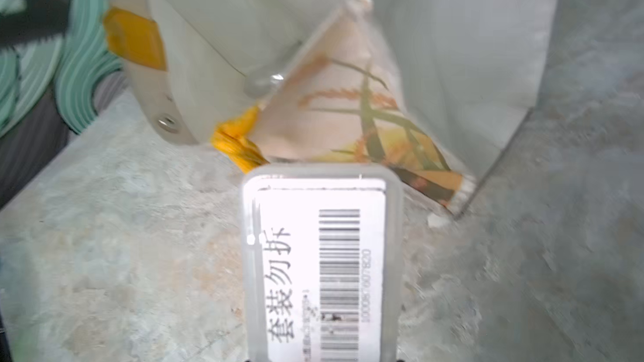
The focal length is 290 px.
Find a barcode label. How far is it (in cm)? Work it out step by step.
Pixel: (339, 222)
Opposite edges: (320, 285), (359, 285)
Apparent span = 359 - 320 = 39 px
Real span: about 1.1 cm
Depth = focal length * real span / apparent span = 290 * 1.1 / 39 = 8.2 cm
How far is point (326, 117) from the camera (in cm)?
16.3
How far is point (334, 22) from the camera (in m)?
0.112
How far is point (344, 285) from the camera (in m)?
0.081
